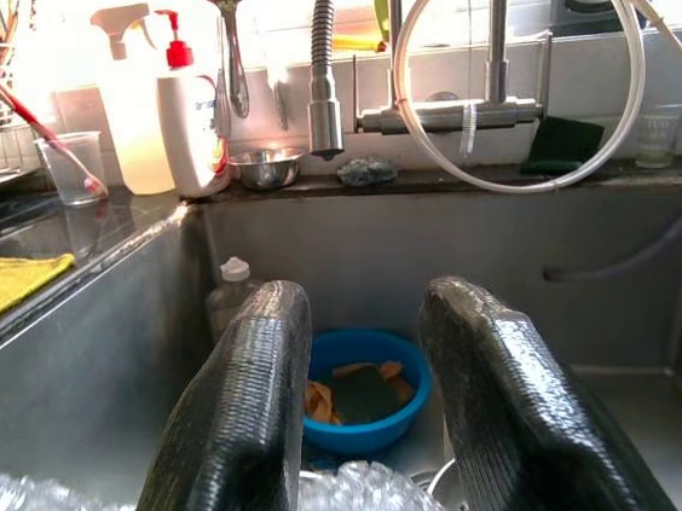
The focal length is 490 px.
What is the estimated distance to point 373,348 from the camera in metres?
0.56

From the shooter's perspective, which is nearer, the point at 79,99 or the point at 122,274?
the point at 122,274

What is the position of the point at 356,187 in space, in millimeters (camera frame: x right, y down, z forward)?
(16, -73, 519)

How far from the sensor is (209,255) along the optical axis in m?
0.55

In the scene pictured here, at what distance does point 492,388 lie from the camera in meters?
0.07

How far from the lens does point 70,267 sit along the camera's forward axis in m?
0.36

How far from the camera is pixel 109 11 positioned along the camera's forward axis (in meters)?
0.52

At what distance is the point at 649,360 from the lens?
1.750 feet

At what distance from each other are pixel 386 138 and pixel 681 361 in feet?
1.30

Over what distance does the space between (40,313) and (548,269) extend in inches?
18.37

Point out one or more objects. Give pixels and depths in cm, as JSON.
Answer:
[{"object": "blue bowl", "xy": [368, 388], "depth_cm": 52.9}]

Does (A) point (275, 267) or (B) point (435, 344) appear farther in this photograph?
(A) point (275, 267)

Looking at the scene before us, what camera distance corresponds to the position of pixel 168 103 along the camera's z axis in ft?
1.61

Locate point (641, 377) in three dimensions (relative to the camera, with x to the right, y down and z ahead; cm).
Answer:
(32.9, 13.4, 52.9)

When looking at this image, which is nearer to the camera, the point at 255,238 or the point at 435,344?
the point at 435,344

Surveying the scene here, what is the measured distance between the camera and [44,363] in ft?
1.01

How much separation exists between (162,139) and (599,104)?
18.08 inches

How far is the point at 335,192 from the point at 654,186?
31.4 cm
